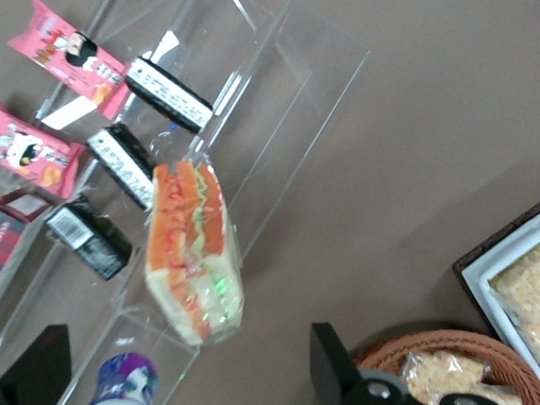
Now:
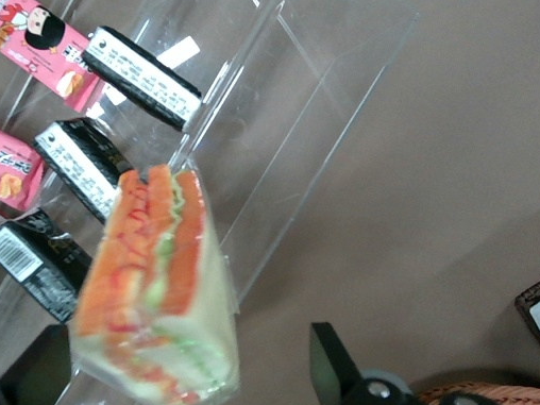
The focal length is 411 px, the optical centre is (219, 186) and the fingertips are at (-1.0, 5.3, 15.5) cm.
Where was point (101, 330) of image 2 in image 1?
[165, 266]
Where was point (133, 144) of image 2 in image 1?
[153, 142]
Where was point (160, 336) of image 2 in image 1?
[202, 270]
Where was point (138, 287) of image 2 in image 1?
[185, 241]
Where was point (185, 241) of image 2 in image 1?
[212, 213]
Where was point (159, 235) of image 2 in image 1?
[193, 209]
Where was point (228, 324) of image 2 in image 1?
[238, 272]
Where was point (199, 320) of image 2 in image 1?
[227, 259]
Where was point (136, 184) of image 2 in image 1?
[169, 174]
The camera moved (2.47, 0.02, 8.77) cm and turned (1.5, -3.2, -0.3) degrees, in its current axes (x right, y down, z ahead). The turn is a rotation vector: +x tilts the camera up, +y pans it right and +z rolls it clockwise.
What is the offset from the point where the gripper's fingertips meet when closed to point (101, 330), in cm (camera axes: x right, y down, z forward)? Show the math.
Same point in image 1: (165, 266)
Lens distortion: small
Corrected for the turn = (165, 266) rotated by (-1.5, 3.2, 0.3) degrees = (188, 277)
Parallax in x = 188 - 101 = 87 px
Pixels from centre = 188 - 219 = -31 px
Depth = (focal length × move right - pixels from centre × move ahead) / parallax = (411 × 2.47 - (-31) × 8.77) / 87 = (1015.17 - (-271.87)) / 87 = 1287.04 / 87 = 14.8 cm
Right of the camera = (x - centre x) × depth / focal length = (101 - 219) × 14.8 / 411 = -4.2 cm
Down from the camera = (y - centre y) × depth / focal length = (330 - 186) × 14.8 / 411 = 5.2 cm
From the fingertips = (right, down, depth) - fingertips = (-4.2, 5.2, 14.8) - (-1.0, 5.3, 15.5) = (-3.2, -0.1, -0.7) cm
Is that point where the fingertips would close? maybe
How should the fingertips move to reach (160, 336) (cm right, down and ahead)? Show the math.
Same point in image 1: (202, 270)
Lens distortion: small
Corrected for the turn = (202, 270) rotated by (-1.5, 3.2, 0.3) degrees = (224, 281)
Parallax in x = 224 - 160 = 64 px
Pixels from centre = 224 - 219 = 5 px
Depth = (focal length × move right - pixels from centre × move ahead) / parallax = (411 × 2.47 - 5 × 8.77) / 64 = (1015.17 - 43.85) / 64 = 971.32 / 64 = 15.2 cm
Right of the camera = (x - centre x) × depth / focal length = (160 - 219) × 15.2 / 411 = -2.2 cm
Down from the camera = (y - centre y) × depth / focal length = (336 - 186) × 15.2 / 411 = 5.5 cm
From the fingertips = (right, down, depth) - fingertips = (-2.2, 5.5, 15.2) - (-1.0, 5.3, 15.5) = (-1.2, 0.2, -0.3) cm
Is that point where the fingertips would close? yes
